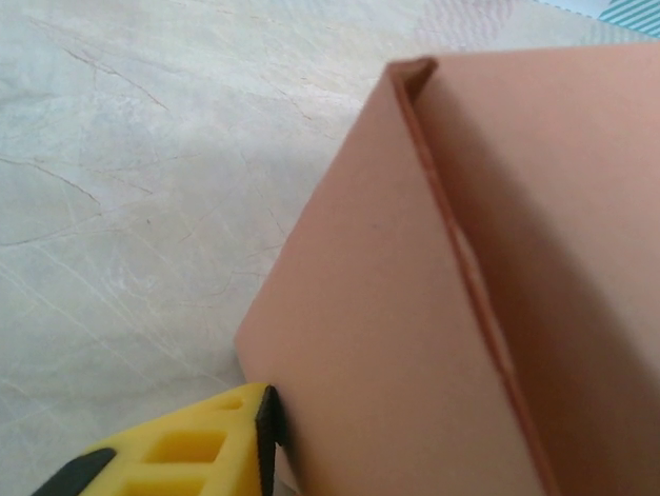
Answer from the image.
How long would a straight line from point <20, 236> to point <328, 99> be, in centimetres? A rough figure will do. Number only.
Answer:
14
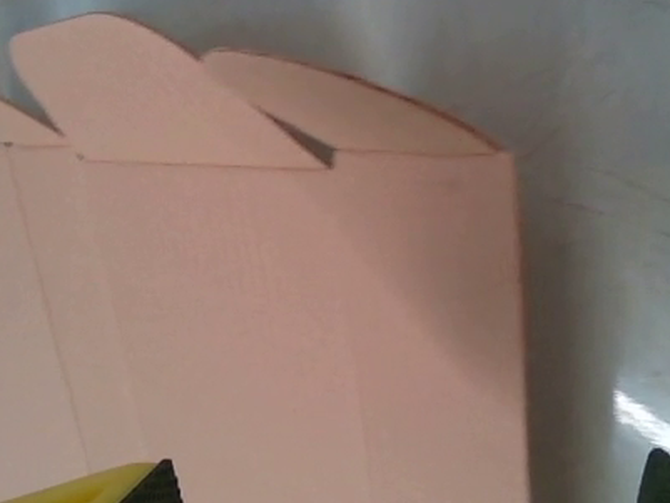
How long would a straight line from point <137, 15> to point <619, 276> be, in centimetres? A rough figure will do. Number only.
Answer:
12
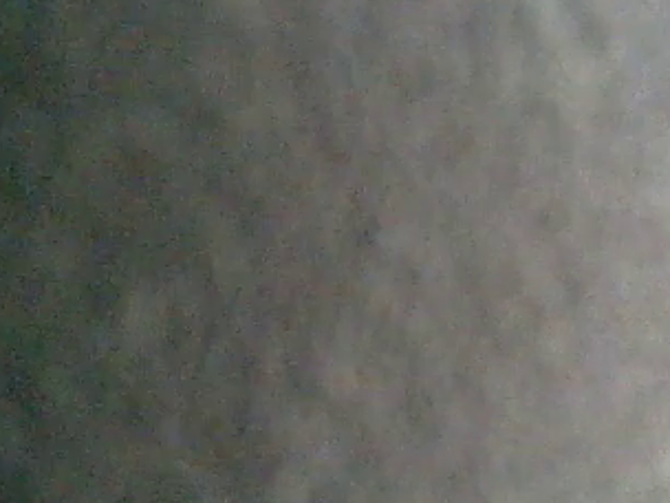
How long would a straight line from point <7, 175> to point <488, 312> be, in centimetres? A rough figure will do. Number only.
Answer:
1
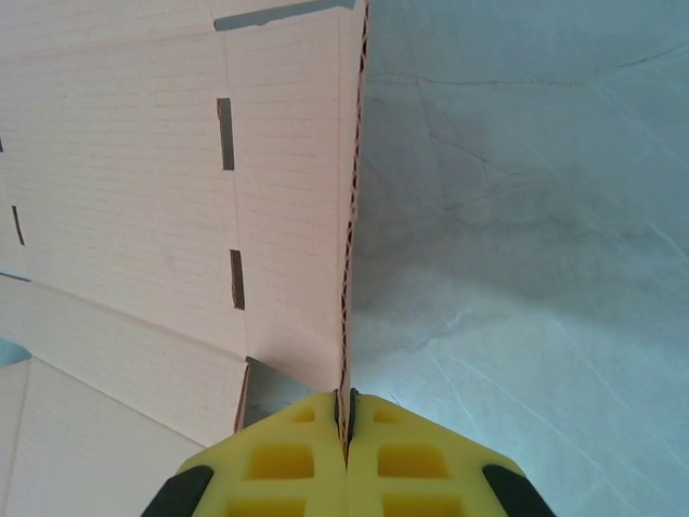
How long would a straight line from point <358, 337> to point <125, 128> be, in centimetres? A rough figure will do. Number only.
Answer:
11
